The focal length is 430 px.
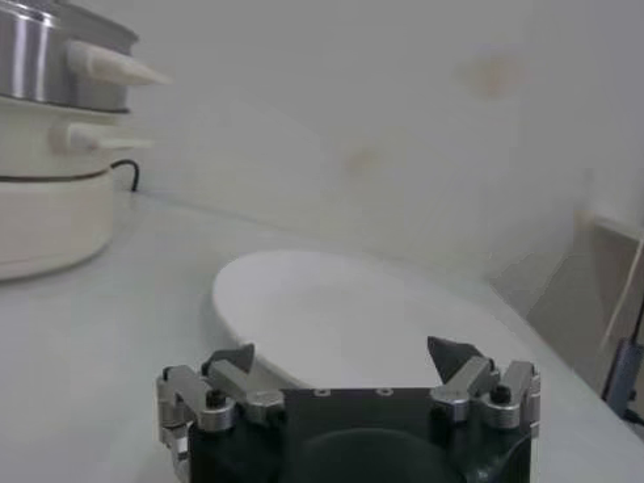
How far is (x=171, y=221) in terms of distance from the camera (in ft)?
2.02

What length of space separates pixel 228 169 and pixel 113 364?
0.46 m

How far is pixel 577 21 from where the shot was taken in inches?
25.48

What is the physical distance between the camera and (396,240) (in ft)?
2.40

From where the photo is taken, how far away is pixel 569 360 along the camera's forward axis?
77.0 cm

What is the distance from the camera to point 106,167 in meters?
0.44

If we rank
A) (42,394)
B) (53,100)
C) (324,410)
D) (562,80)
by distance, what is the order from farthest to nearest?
(562,80)
(53,100)
(42,394)
(324,410)

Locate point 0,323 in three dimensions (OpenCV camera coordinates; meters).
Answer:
(-0.230, 0.059, 0.306)

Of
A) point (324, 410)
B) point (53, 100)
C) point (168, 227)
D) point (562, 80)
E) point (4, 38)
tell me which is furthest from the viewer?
point (562, 80)

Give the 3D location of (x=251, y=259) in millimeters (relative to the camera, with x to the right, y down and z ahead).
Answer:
(-77, 19, 470)

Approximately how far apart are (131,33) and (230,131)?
0.963 ft

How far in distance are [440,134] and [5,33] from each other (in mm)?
565

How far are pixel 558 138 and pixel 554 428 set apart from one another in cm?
49.9

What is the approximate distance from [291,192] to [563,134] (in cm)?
44.4

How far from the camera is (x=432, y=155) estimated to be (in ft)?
2.29

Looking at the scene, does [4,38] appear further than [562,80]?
No

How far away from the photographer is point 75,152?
1.161 feet

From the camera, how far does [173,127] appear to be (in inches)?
27.44

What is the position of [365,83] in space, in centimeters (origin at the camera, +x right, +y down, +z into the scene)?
(6.7, -24.5, 67.4)

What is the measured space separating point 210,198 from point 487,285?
0.48 m

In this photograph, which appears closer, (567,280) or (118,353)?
(118,353)

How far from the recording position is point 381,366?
1.202 ft

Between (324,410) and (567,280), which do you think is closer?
(324,410)
